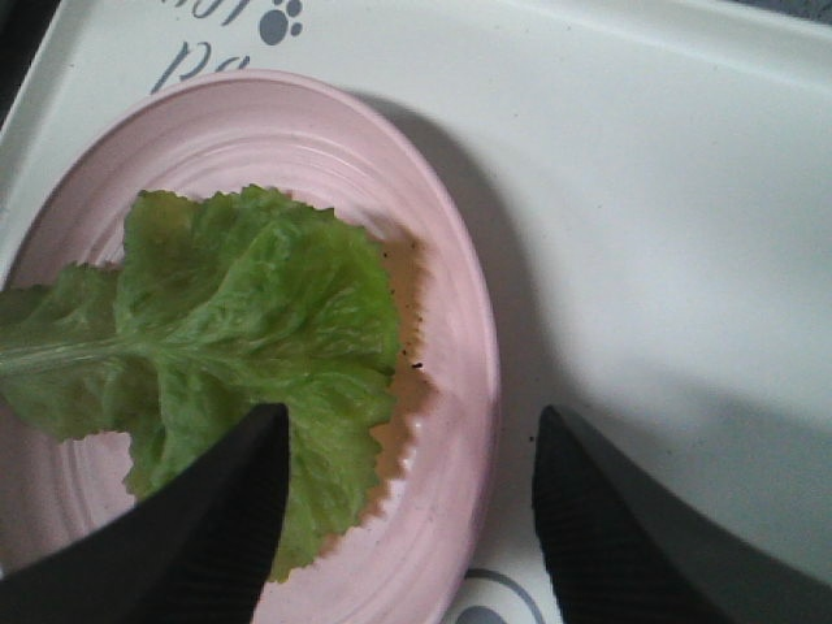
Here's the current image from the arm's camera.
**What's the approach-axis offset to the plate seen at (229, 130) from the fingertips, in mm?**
The plate seen at (229, 130) is 123 mm ahead.

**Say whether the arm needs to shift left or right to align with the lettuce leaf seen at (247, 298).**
That's left.

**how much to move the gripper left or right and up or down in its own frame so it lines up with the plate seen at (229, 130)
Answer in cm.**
Move 6.1 cm to the left and 4.3 cm up.

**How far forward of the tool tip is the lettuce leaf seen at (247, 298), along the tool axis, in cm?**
Around 6.7 cm forward.

